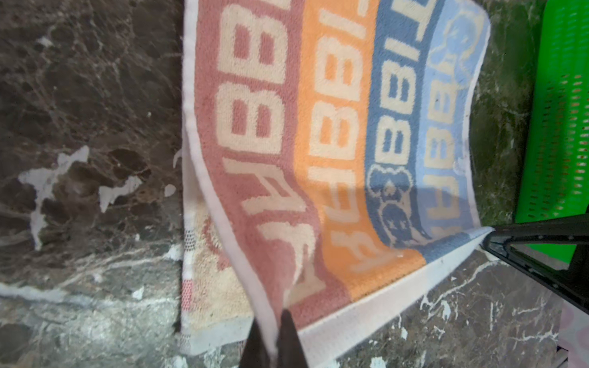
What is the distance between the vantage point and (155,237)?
5.33 inches

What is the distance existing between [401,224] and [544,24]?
0.344 m

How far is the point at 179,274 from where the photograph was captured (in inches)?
5.70

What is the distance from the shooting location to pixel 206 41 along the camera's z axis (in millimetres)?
133

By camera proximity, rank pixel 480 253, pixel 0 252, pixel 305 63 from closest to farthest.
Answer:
1. pixel 0 252
2. pixel 305 63
3. pixel 480 253

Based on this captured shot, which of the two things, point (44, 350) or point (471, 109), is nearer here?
point (44, 350)

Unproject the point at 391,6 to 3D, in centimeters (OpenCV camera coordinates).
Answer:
(7.1, -12.4, 20.2)

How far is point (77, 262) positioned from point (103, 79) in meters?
0.080

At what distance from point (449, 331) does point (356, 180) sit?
9.23 inches

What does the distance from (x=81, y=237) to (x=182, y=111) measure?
73 millimetres

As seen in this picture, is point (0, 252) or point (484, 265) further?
point (484, 265)

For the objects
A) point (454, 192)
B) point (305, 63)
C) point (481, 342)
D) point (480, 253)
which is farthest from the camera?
point (481, 342)

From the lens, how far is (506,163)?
0.357 m

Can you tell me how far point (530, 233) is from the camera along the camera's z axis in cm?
22.3

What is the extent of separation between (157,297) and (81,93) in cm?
10.1

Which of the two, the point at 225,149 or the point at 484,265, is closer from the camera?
the point at 225,149

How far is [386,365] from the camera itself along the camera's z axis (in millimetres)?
263

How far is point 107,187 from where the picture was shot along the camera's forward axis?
12.0 cm

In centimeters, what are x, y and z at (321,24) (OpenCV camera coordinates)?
(1.6, -9.5, 17.0)

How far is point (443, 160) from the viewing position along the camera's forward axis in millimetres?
260

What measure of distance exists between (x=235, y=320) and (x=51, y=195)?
0.115m

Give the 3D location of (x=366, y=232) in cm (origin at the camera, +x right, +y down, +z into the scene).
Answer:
(4.8, 3.1, 19.2)

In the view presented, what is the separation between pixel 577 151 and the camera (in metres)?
0.326
